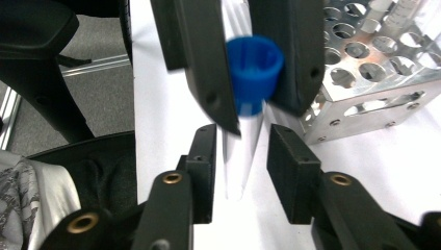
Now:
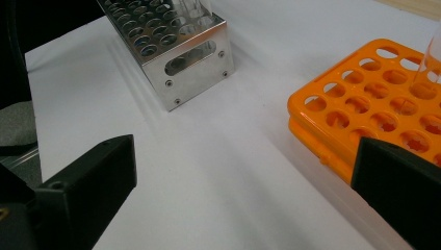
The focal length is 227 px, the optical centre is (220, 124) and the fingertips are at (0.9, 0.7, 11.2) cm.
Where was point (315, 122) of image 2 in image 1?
out of view
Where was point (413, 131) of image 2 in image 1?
out of view
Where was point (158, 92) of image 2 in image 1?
[317, 127]
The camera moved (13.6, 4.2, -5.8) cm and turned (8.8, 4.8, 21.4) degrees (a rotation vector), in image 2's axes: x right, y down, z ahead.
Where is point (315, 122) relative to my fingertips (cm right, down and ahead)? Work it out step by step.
In image 1: out of view, so can't triangulate
Depth ≈ 17.9 cm
Right of the camera = (x - centre x) * depth / focal length = (315 - 220) * 17.9 / 227 = 7.5 cm
Down from the camera = (y - centre y) * depth / focal length = (122 - 124) * 17.9 / 227 = -0.2 cm
From the fingertips = (right, down, depth) - fingertips = (7.5, -0.2, 17.9) - (0.9, 0.7, 11.2) = (6.6, -0.9, 6.7) cm
Between the fingers? no
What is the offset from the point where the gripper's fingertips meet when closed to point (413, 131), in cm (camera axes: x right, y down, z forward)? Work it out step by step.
In image 1: out of view, so can't triangulate
Depth ≈ 16.0 cm
Right of the camera ≈ 13.8 cm
Down from the camera ≈ 0.5 cm
From the fingertips = (right, down, depth) - fingertips = (13.8, 0.5, 16.0) - (0.9, 0.7, 11.2) = (12.9, -0.2, 4.8) cm
Between the fingers? no
